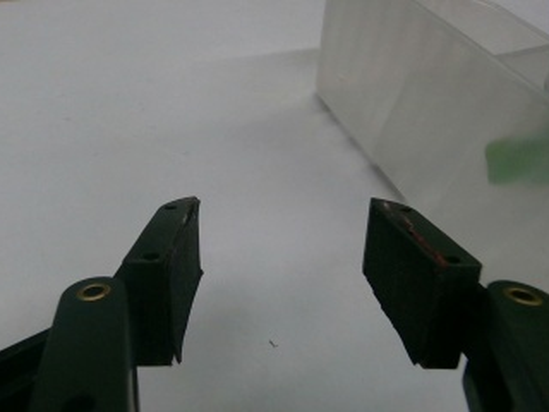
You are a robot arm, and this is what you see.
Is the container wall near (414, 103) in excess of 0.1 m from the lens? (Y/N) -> Y
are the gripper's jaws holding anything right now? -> no, they're empty
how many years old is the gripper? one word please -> unknown
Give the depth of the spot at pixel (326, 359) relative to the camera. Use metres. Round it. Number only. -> 0.16
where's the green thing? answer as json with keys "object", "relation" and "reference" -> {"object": "green thing", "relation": "in", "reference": "translucent plastic container"}
